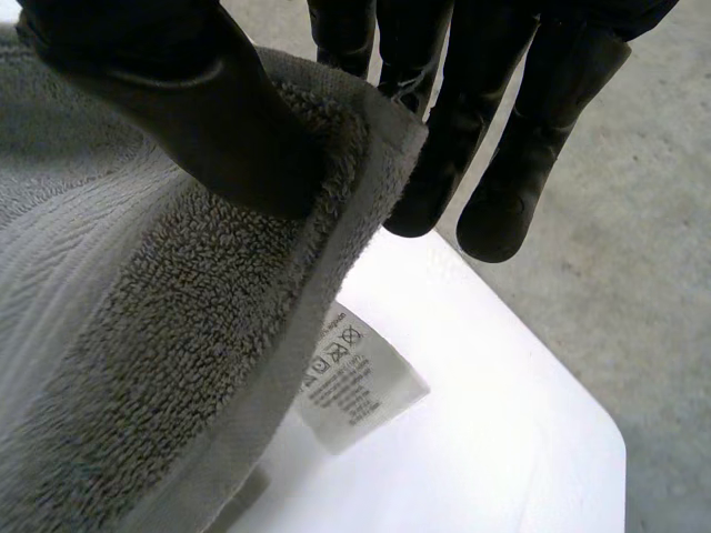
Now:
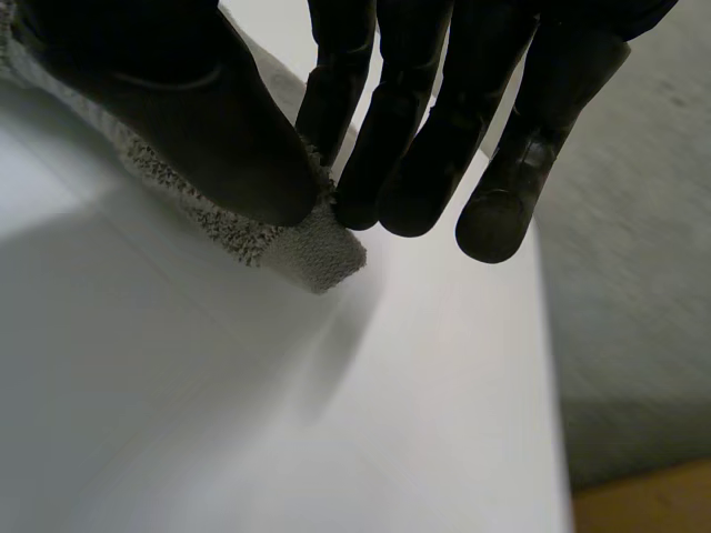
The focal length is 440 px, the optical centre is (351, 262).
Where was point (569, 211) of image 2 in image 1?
[668, 440]
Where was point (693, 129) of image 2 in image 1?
out of view
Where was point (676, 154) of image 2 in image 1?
out of view
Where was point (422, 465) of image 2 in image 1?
out of view
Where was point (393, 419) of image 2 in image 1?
out of view
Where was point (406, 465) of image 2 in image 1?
out of view
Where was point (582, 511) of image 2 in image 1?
out of view
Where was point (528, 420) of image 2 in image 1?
out of view
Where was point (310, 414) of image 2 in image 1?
out of view
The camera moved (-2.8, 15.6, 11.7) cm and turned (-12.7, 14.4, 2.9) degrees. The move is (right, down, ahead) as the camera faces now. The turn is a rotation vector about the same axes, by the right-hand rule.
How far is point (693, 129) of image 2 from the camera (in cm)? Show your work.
Same point in image 1: out of view, so can't triangulate
Estimated depth ~ 53.5 cm
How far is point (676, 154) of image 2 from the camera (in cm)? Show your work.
Same point in image 1: out of view, so can't triangulate
Estimated depth ~ 55.4 cm
